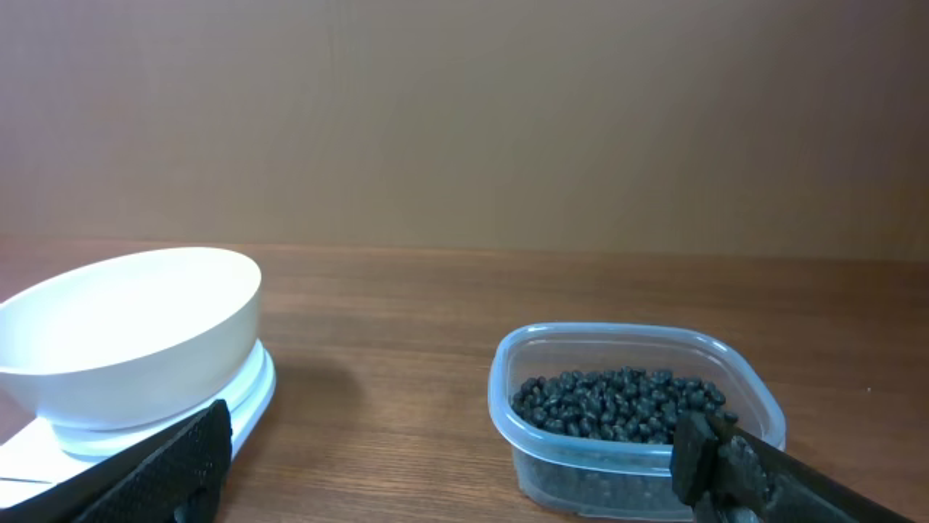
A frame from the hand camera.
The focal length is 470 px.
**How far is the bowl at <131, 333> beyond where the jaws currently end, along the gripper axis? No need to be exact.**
247 mm

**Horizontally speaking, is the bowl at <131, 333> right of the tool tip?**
no

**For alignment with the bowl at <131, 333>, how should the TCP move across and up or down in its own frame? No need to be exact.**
left by 269 mm / down by 140 mm

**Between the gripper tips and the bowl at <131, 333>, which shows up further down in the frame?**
the gripper tips

